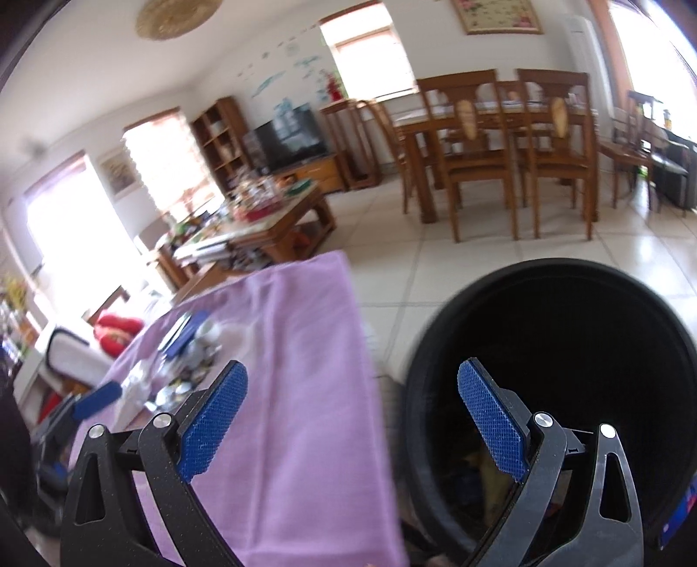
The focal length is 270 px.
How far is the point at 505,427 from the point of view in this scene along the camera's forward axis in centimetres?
6.7

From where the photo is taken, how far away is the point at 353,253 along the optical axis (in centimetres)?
193.4

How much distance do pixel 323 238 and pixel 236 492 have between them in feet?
7.366

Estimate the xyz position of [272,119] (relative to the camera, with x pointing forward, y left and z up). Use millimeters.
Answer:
(3081, 1067, 2382)

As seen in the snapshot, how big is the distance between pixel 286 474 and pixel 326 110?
10.845 feet

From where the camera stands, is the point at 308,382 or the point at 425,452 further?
the point at 308,382

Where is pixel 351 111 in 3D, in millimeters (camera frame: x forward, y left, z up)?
(2590, -25, 2066)

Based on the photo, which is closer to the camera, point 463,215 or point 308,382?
point 308,382

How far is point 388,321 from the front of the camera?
1322 mm

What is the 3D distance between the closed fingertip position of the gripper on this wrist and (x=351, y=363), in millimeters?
86

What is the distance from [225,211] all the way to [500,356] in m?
2.639

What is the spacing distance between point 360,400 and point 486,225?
6.050 feet

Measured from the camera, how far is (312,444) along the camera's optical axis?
17.0 cm

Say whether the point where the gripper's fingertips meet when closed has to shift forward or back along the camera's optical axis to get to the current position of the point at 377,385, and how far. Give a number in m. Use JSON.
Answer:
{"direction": "forward", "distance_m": 0.062}

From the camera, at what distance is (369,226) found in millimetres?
2216

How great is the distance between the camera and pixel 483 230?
1.631m

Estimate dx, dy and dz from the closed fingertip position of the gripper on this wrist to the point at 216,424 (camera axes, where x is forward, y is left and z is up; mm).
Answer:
(-50, 48, -11)

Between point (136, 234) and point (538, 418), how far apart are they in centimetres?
404.3

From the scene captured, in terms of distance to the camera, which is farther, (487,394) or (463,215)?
(463,215)

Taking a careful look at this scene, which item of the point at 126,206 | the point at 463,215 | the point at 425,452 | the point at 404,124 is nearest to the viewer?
the point at 425,452

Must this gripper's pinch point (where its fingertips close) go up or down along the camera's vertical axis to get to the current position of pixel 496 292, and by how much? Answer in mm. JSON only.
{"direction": "up", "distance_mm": 36}

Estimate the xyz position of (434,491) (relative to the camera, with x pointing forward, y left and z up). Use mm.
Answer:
(115, -48, -111)

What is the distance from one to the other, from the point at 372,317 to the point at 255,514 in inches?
49.45

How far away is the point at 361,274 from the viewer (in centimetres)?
169.8

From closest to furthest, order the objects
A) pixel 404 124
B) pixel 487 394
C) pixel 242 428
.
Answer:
pixel 487 394, pixel 242 428, pixel 404 124

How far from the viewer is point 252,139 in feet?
10.903

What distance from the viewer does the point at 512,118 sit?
1059 mm
